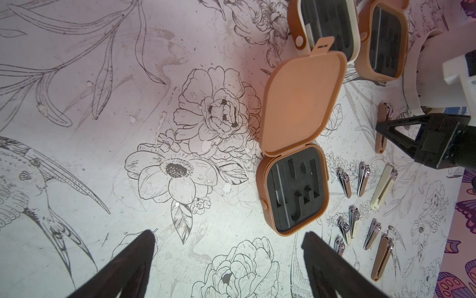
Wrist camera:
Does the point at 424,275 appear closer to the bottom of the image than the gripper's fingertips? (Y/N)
Y.

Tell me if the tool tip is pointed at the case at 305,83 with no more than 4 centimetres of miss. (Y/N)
N

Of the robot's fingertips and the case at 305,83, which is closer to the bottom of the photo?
The robot's fingertips are closer to the bottom edge than the case at 305,83.

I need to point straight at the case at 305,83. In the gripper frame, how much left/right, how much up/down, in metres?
It's 0.082 metres to the right and 0.064 metres up in the gripper's frame.

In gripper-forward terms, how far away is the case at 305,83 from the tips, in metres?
0.129 metres from the fingertips.

